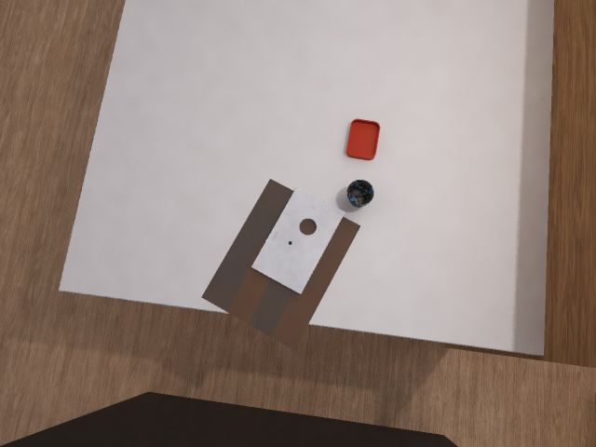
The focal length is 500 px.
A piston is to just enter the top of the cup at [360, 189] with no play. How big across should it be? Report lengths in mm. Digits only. 56
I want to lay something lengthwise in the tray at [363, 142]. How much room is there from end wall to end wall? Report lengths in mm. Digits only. 88
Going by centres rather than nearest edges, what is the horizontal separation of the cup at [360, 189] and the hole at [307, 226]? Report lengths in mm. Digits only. 137
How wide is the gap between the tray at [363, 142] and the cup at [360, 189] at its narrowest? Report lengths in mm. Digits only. 71
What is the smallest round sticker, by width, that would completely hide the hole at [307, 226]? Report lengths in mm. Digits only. 40
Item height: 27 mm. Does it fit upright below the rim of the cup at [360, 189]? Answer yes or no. yes
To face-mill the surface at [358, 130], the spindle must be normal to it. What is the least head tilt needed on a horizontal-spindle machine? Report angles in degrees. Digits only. 90
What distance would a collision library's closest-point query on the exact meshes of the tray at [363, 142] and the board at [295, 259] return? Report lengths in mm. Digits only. 126
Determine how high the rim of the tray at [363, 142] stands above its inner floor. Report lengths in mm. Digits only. 13
